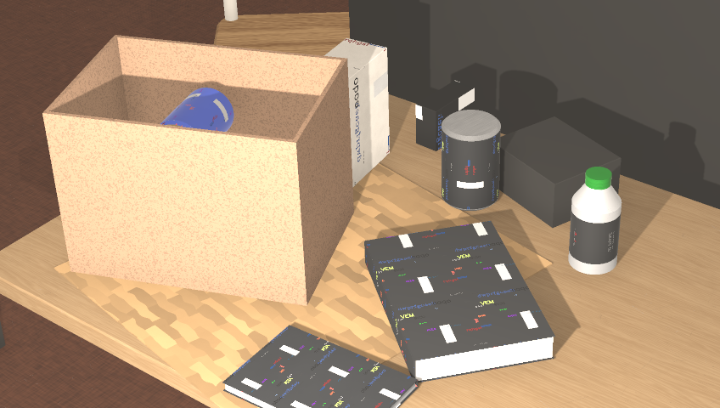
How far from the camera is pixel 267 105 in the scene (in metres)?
1.73

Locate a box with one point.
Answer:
(440,110)

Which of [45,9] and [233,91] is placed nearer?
[233,91]

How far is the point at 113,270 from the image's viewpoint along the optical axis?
168.6cm

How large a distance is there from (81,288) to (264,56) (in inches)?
13.90

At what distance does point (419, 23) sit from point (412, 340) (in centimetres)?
72.4

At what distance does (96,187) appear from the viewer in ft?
5.33

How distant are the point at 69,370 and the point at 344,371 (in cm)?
140.0

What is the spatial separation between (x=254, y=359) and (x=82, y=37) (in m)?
2.66

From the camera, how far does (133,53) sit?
174.6 centimetres

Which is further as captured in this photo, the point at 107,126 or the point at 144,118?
the point at 144,118

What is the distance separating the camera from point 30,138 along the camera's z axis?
11.662 ft

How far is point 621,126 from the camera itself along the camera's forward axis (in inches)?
77.25

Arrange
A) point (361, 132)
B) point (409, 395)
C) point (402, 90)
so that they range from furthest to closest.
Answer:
point (402, 90), point (361, 132), point (409, 395)

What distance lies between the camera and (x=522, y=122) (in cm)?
207.5

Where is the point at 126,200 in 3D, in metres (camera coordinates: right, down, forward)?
(-0.268, -0.004, 1.621)

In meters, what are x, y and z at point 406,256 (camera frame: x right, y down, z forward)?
(0.054, 0.061, 1.655)

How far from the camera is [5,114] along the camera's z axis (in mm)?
3665

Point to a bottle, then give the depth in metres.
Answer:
(595, 223), 1.630 metres
